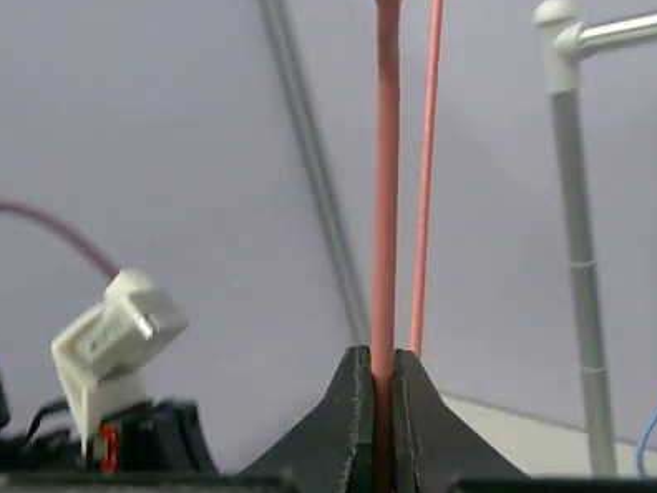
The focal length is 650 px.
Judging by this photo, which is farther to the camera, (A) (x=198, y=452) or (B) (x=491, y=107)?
(B) (x=491, y=107)

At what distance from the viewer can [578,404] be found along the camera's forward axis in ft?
2.77

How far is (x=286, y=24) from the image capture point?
1.00 m

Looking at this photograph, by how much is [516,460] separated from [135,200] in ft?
2.03

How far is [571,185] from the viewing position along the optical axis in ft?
1.57

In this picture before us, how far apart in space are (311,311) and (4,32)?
1.885ft

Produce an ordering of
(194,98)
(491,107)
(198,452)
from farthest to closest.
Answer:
1. (194,98)
2. (491,107)
3. (198,452)

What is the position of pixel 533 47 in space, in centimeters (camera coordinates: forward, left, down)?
(70.3, -22.5, -21.8)

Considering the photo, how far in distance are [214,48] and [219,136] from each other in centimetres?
12.2

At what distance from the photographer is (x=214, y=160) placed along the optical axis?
963mm

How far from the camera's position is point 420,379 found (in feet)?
0.40

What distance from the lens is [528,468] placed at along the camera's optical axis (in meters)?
0.82

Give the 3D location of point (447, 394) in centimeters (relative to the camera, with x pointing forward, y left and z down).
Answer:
(105.3, -19.7, 24.5)

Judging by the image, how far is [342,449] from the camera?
8.8cm

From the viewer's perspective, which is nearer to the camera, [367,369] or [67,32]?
[367,369]

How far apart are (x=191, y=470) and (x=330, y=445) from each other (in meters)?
0.26

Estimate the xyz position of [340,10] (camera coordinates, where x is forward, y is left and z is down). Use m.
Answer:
(0.907, -0.019, -0.322)

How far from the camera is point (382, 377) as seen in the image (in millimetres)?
122

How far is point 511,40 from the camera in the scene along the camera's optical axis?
2.361 ft

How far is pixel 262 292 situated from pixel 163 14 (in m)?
0.42

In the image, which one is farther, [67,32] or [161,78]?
[161,78]

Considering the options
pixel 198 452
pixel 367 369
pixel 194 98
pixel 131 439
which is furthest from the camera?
pixel 194 98

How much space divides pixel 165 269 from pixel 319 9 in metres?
0.42
